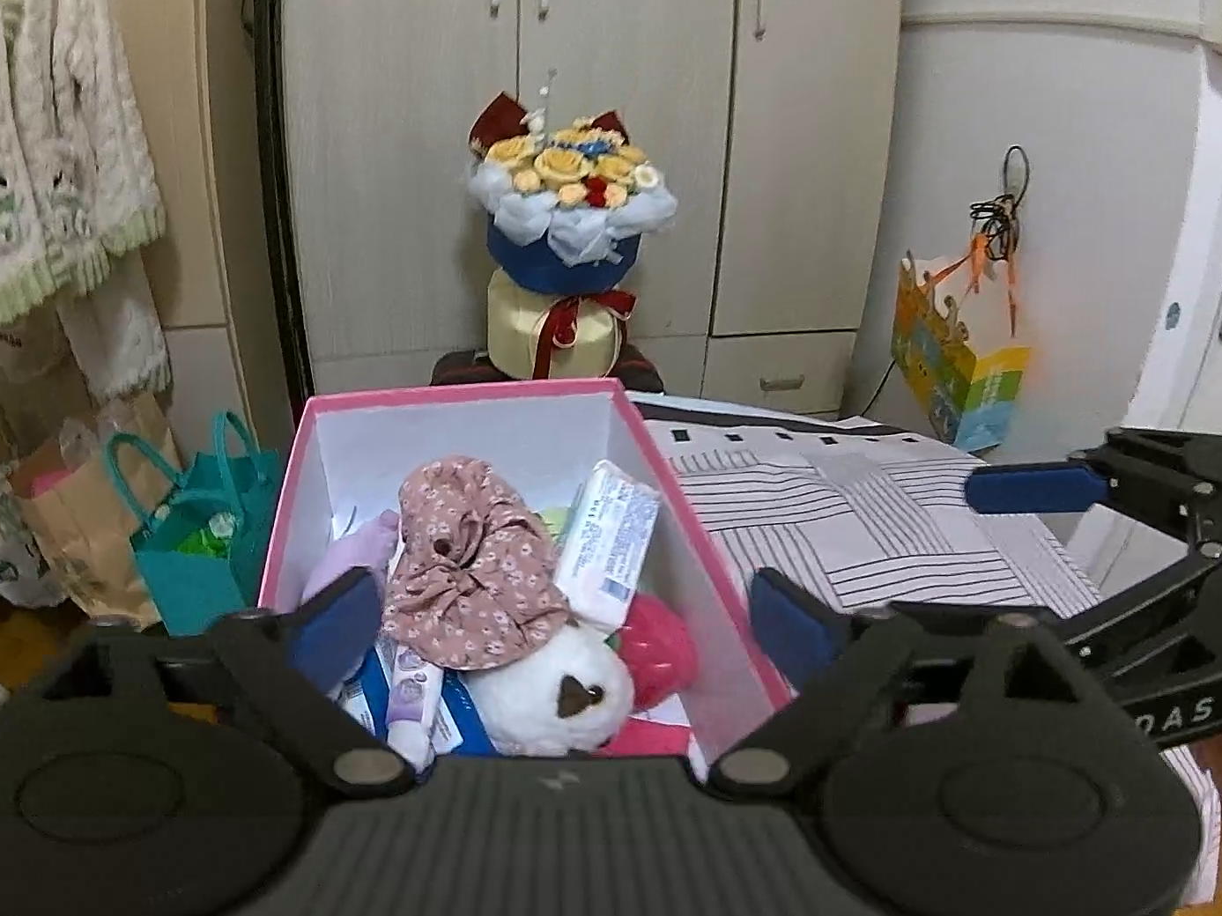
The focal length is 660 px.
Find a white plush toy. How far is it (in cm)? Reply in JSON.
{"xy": [566, 696], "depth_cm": 26.9}
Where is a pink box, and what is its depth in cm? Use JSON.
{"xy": [542, 433], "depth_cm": 44.1}
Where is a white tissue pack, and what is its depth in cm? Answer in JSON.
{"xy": [605, 541], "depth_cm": 33.3}
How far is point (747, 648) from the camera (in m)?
0.259
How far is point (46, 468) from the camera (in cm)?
86.7
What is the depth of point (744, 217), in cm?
107.5
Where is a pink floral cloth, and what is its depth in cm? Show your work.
Pixel: (473, 596)
Edge pixels: (402, 556), (552, 574)
Size in pixels = sqrt((552 - 402)^2 + (574 - 556)^2) = 151 px
Physical size ≈ 7.1 cm
Distance = focal length * physical size / size in pixels = 660 * 7.1 / 151 = 31.0 cm
